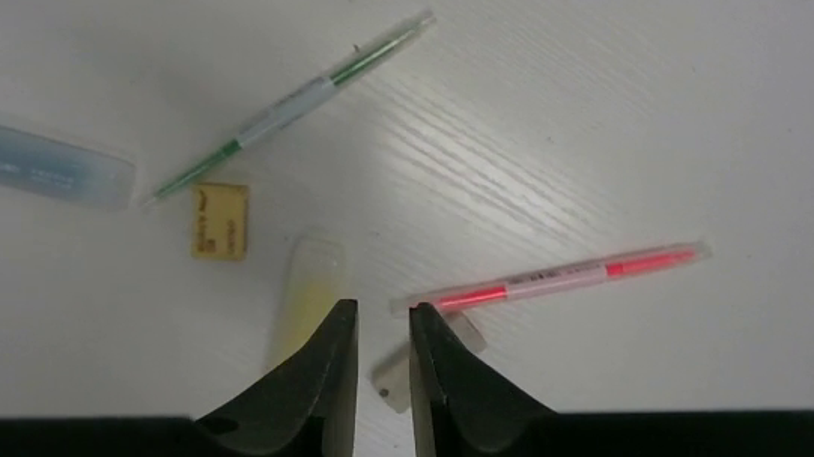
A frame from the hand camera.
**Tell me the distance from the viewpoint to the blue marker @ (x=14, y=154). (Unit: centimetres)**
24.7

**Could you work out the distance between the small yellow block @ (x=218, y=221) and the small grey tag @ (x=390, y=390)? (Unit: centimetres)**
10.9

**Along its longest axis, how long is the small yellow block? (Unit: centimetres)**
3.3

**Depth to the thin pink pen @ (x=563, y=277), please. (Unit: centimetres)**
27.7

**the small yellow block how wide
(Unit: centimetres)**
2.2

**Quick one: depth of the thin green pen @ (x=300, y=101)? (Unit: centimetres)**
25.9

